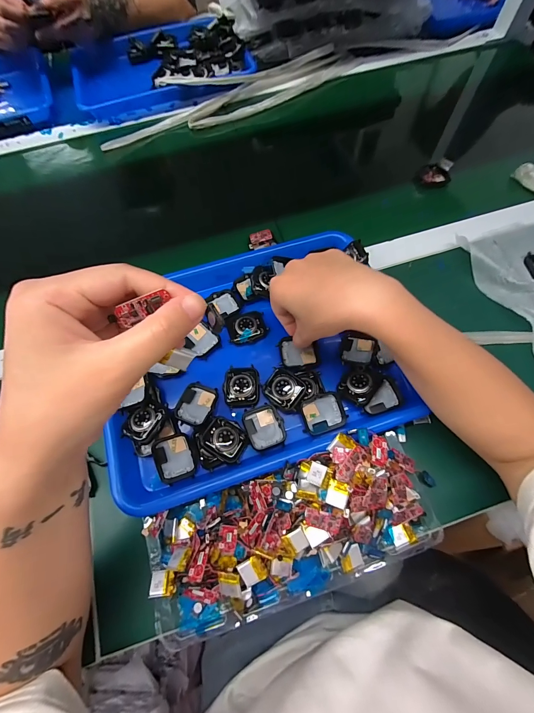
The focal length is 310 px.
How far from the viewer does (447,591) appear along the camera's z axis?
0.347 m

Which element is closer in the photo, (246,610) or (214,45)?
(246,610)

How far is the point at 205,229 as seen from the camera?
3.574ft

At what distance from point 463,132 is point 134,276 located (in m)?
0.927

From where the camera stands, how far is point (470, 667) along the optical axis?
20.1 cm

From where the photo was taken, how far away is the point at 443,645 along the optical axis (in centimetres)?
22.3

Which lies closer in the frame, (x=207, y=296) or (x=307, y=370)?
(x=307, y=370)

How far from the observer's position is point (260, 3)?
1.706 feet

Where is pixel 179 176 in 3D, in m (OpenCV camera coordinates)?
(-0.274, -0.564, 0.983)

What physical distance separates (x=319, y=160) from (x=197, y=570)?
1.036 metres

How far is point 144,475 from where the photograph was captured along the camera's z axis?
0.308 m

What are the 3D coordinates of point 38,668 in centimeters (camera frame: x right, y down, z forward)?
(-14.8, 20.2, 20.3)

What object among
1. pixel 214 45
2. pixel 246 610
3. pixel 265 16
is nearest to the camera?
pixel 246 610

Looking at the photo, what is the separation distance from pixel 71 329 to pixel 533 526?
0.317 metres

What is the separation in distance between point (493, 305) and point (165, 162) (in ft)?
3.156

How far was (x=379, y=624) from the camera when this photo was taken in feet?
0.844

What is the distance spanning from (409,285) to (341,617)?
40.8 cm

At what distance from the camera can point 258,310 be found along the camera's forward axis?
1.203 feet

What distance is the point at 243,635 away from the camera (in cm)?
37.7

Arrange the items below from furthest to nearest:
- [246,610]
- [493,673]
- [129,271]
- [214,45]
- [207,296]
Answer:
[214,45], [207,296], [246,610], [493,673], [129,271]

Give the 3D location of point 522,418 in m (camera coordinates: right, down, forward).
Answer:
(0.200, 0.048, 0.245)

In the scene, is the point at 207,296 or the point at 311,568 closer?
the point at 311,568

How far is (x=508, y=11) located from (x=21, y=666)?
1.109 meters
